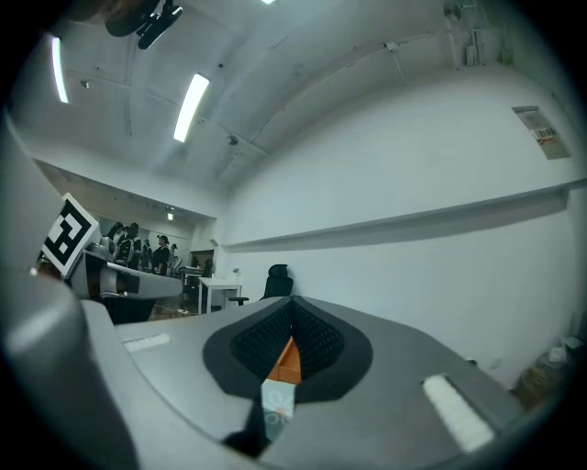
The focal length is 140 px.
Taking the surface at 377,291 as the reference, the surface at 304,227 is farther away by 0.5 metres.
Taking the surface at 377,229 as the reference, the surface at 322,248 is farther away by 0.3 metres.
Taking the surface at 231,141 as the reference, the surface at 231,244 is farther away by 0.7 metres.
